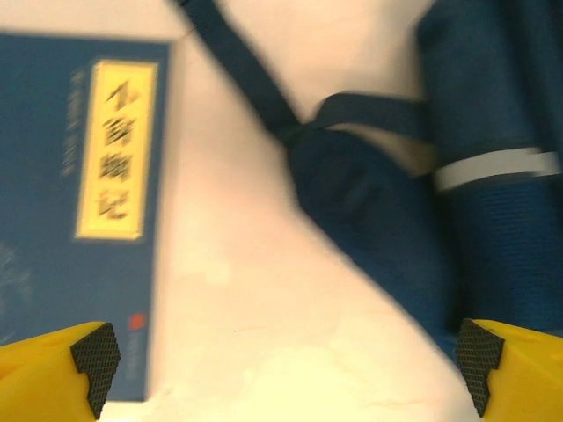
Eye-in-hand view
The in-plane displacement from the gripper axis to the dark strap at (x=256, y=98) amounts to 1.7 centimeters to the left and 4.5 centimeters up.
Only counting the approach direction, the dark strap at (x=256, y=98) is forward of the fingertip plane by 13.3 centimeters.
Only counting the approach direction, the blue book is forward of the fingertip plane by 8.9 centimeters.
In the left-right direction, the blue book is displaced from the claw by 10.5 centimeters to the left.
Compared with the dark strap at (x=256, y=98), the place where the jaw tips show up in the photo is lower.
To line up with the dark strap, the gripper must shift left.
